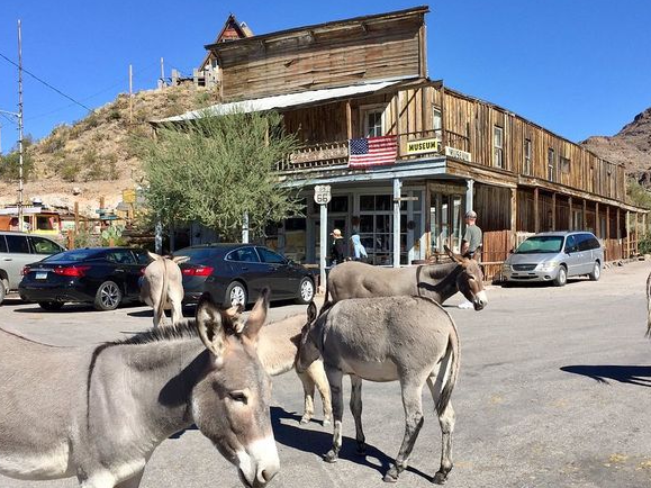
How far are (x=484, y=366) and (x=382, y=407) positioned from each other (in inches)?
96.3

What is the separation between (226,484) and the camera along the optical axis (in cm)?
474

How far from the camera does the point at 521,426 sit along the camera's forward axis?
597 cm

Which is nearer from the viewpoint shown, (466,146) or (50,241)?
(50,241)

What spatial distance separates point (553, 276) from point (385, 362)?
19.1 m

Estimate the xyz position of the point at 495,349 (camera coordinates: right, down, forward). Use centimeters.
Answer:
(281, 174, 1001)

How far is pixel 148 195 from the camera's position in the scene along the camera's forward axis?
25086 millimetres

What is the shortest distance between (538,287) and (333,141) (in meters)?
10.8

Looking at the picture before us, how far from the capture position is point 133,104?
67.7 m

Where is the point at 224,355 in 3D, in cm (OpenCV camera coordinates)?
(-42, 47, 261)

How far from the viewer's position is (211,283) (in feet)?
48.7

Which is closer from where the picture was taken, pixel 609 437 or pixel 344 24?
pixel 609 437

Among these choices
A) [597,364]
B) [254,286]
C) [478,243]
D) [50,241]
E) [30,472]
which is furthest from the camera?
[50,241]

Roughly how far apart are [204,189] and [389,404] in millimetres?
17702

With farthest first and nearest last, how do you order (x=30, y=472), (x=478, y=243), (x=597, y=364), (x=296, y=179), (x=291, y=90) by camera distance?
(x=291, y=90)
(x=296, y=179)
(x=478, y=243)
(x=597, y=364)
(x=30, y=472)

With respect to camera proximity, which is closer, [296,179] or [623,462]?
[623,462]

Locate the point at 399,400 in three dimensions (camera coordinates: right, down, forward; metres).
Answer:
(0.88, 1.85, 7.19)

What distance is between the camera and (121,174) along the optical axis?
5716cm

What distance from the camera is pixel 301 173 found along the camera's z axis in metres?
25.3

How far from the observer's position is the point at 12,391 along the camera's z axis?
2938mm

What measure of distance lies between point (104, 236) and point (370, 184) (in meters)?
14.0

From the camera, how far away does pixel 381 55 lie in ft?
92.6

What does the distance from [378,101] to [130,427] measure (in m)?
25.1
